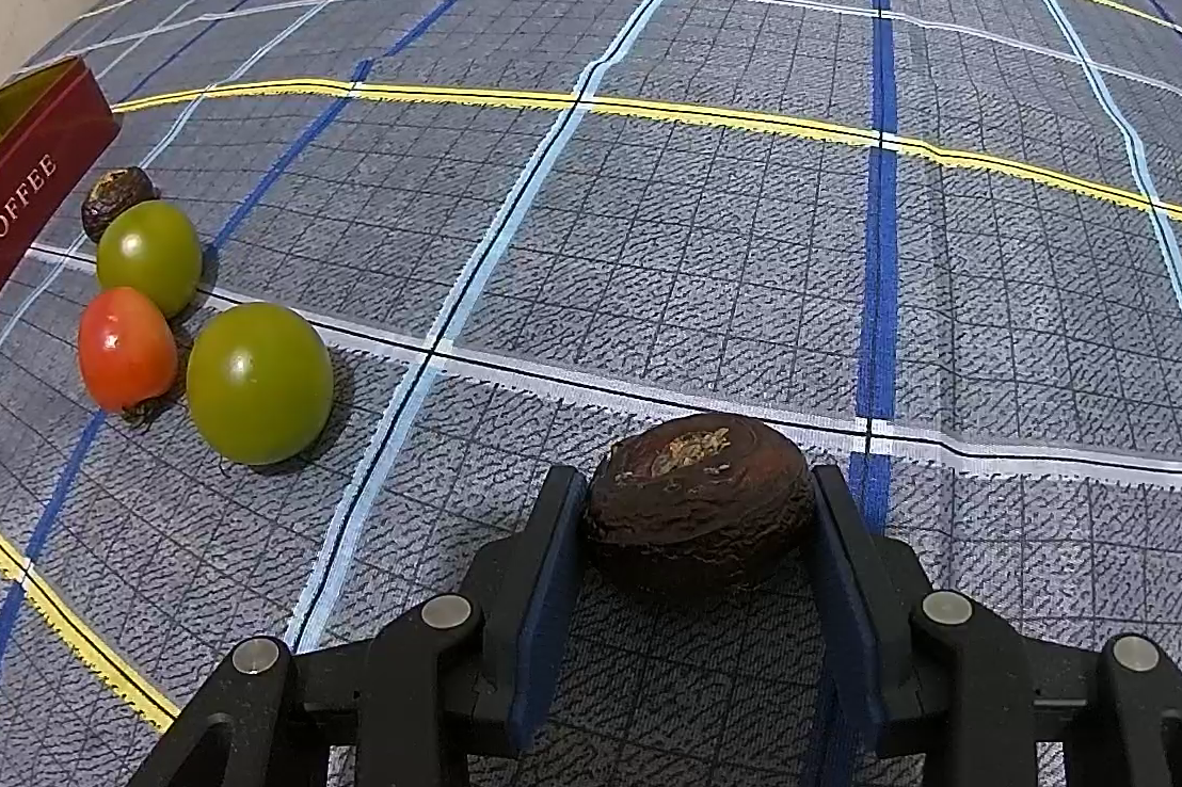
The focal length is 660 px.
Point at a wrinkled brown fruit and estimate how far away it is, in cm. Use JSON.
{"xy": [697, 501], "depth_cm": 10.0}
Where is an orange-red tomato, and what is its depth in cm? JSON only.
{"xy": [128, 357], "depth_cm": 12.5}
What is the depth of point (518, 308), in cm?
16.2
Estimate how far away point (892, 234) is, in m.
0.176
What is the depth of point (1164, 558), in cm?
11.1
